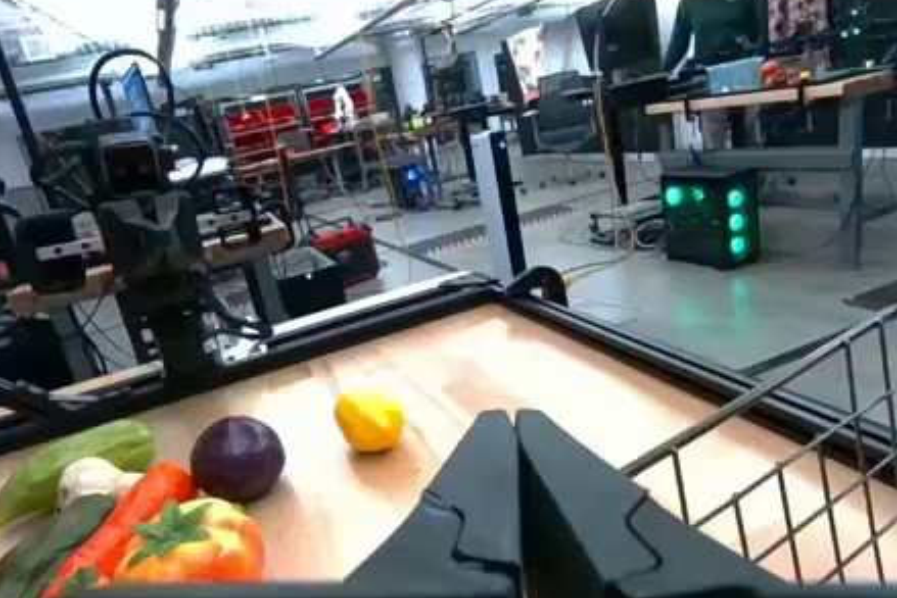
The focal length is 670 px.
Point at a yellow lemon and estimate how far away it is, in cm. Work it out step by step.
Pixel: (370, 417)
Edges: (338, 422), (403, 422)
Apparent span = 403 - 338 = 65 px
True span ≈ 5.1 cm
Distance from the camera = focal length * true span / apparent span = 670 * 5.1 / 65 = 52.6 cm
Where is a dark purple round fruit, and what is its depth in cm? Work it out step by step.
Pixel: (240, 458)
Edges: (194, 444), (281, 473)
Apparent span = sqrt((281 - 194)^2 + (473 - 444)^2) = 92 px
True span ≈ 6.7 cm
Distance from the camera = focal length * true span / apparent span = 670 * 6.7 / 92 = 48.8 cm
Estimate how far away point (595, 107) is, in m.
4.502
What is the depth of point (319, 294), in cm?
269.4
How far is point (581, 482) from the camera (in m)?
0.078
